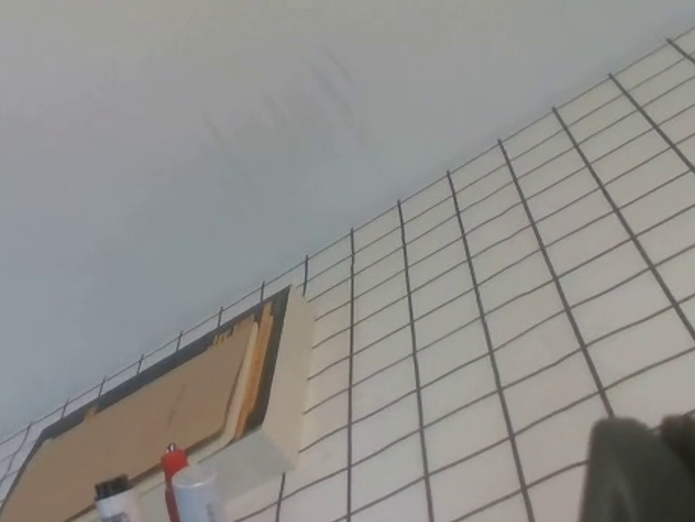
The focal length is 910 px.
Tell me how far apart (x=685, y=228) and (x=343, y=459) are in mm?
225

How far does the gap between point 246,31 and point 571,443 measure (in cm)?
44.6

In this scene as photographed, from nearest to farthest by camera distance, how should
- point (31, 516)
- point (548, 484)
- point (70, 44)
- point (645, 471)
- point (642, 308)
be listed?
point (645, 471) → point (548, 484) → point (642, 308) → point (31, 516) → point (70, 44)

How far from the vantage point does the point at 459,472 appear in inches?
17.78

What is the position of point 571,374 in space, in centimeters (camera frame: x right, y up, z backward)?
(11.1, -5.7, -46.3)

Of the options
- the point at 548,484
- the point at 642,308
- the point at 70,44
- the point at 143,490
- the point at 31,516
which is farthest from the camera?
the point at 70,44

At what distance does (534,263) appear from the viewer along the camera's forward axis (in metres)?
0.57

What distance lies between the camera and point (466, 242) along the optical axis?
65.3 centimetres

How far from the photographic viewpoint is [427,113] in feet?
2.50

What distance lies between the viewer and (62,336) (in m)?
0.87

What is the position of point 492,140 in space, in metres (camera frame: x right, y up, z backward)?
(0.119, 0.099, -0.772)

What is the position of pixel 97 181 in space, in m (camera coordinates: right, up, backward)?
(-0.217, 0.069, -0.793)

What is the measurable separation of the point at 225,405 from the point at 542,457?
218 millimetres

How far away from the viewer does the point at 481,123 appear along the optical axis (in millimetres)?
766

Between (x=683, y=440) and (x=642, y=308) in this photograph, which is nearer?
(x=683, y=440)

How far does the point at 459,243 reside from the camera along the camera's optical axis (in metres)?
0.66

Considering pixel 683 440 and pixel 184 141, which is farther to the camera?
pixel 184 141

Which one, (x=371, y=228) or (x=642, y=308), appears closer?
(x=642, y=308)

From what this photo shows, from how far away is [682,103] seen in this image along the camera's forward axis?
631 millimetres

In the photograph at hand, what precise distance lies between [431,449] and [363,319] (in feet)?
0.61

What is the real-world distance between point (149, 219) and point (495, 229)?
0.33 meters

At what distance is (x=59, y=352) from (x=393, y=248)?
36.5 cm

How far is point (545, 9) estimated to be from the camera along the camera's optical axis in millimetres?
725
